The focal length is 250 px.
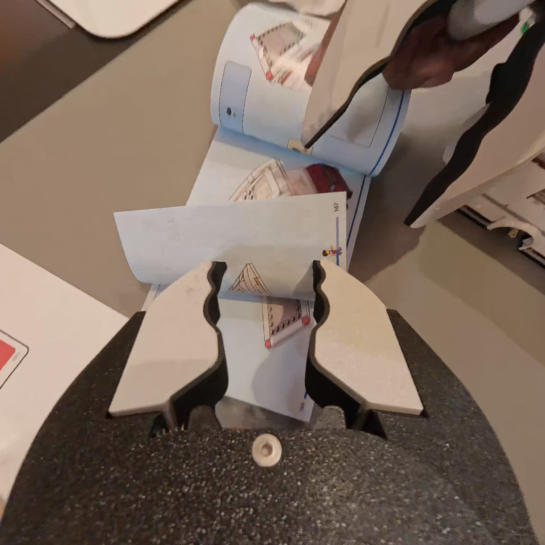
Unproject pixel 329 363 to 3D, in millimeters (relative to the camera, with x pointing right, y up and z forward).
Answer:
(16, -26, 71)

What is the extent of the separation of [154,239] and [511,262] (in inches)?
10.32

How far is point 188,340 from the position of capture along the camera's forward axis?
0.255 ft

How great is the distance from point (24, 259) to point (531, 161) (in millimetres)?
325

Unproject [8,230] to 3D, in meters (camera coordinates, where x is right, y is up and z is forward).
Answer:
(-0.183, 0.028, 0.171)

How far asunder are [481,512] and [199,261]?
0.14 metres

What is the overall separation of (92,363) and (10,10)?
1.079 feet

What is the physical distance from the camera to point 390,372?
0.07 m

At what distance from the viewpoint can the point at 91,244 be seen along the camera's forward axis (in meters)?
0.17

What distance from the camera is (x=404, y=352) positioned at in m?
0.07

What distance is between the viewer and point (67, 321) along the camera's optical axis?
0.528 feet

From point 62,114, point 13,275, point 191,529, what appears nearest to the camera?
point 191,529

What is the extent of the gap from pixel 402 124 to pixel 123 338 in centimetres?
19.7

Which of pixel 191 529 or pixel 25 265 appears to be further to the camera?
pixel 25 265

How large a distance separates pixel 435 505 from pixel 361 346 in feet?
0.13

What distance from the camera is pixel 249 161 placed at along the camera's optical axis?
19.5 centimetres

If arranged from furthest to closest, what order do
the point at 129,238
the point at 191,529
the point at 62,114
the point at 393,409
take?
the point at 62,114
the point at 129,238
the point at 393,409
the point at 191,529

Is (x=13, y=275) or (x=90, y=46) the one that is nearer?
(x=13, y=275)

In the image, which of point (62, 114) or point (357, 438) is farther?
point (62, 114)

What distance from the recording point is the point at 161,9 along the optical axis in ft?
0.73

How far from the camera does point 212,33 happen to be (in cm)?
22.6

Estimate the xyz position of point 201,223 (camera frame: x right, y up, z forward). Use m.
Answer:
(-0.040, 0.027, 0.141)

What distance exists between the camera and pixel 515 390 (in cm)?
17.8
